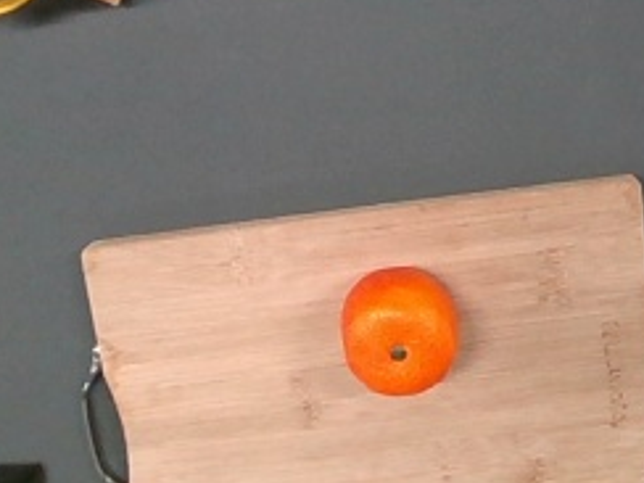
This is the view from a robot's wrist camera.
Prompt: Is the orange more than 30 millimetres in width?
A. Yes
B. No
Response: A. Yes

Prompt: What's the range from the camera to the orange?
A. 552 millimetres
B. 310 millimetres
C. 98 millimetres
D. 174 millimetres
Response: A. 552 millimetres

